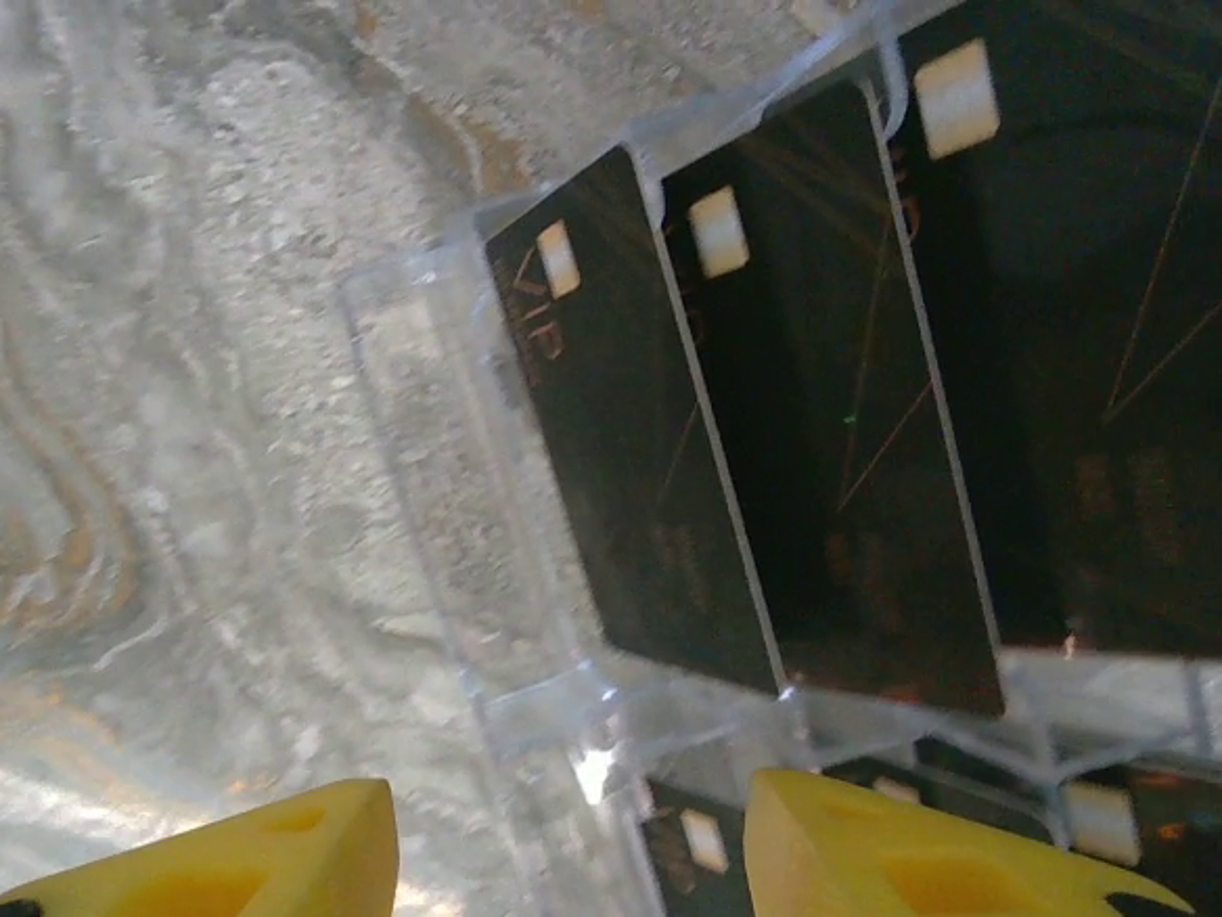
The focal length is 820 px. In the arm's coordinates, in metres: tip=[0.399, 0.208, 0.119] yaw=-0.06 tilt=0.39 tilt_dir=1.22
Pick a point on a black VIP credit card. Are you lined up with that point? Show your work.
Black VIP credit card: pixel (1059, 147)
Where the gripper would land: (518, 623)
Gap right in the picture ~ 0.060 m
Gap up in the picture ~ 0.076 m
Picture right, in the arm's axes = (cos(yaw), sin(yaw)) = (cos(-0.06), sin(-0.06)) = (0.998, -0.060)
Picture up, in the arm's axes = (-sin(yaw), cos(yaw)) = (0.060, 0.998)
Move = gap right * picture right + gap up * picture up = 0.060 * (0.998, -0.060) + 0.076 * (0.060, 0.998) = (0.064, 0.072) m
New position = tip + move = (0.399, 0.208) + (0.064, 0.072) = (0.463, 0.280) m
Length of the move = sqrt(0.064**2 + 0.072**2) = 0.096 m
Lined up (within 0.02 m)? 0.096 >= 0.02, so no
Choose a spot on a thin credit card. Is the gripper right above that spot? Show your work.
Thin credit card: pixel (576, 266)
Where the gripper would land: (518, 623)
Gap right in the picture ~ 0.008 m
Gap up in the picture ~ 0.071 m
Picture right, in the arm's axes = (cos(yaw), sin(yaw)) = (cos(-0.06), sin(-0.06)) = (0.998, -0.060)
Picture up, in the arm's axes = (-sin(yaw), cos(yaw)) = (0.060, 0.998)
Move = gap right * picture right + gap up * picture up = 0.008 * (0.998, -0.060) + 0.071 * (0.060, 0.998) = (0.012, 0.070) m
New position = tip + move = (0.399, 0.208) + (0.012, 0.070) = (0.411, 0.278) m
Length of the move = sqrt(0.012**2 + 0.070**2) = 0.071 m
Lined up (within 0.02 m)? 0.071 >= 0.02, so no
